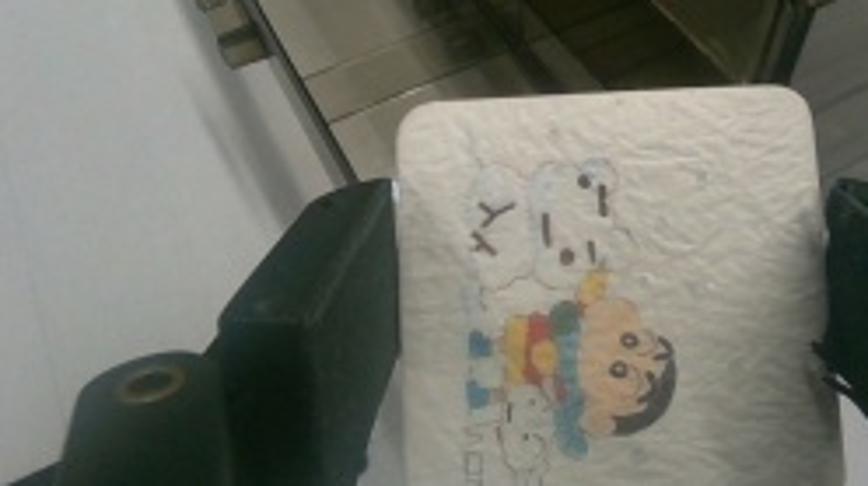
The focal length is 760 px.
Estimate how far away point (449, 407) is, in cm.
8.9
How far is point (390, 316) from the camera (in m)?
0.089
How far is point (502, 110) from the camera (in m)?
0.097
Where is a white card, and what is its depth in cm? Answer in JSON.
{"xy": [610, 215], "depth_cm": 9.3}
